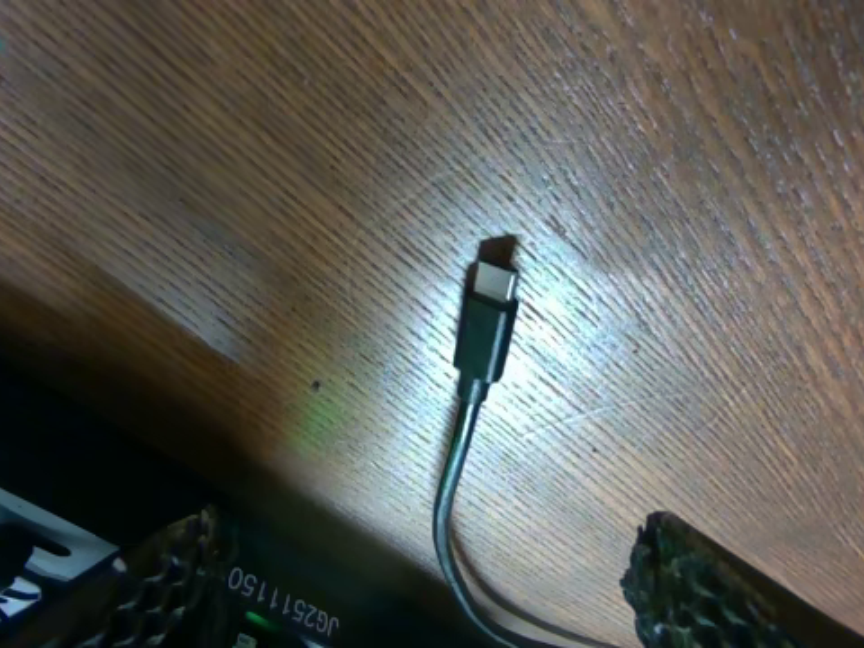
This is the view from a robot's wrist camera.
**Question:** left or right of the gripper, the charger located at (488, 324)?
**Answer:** Right.

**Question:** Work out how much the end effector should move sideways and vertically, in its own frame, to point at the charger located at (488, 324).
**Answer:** Right 1.0 cm; up 2.3 cm.

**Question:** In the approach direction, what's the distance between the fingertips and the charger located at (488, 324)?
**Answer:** ~3.3 cm.

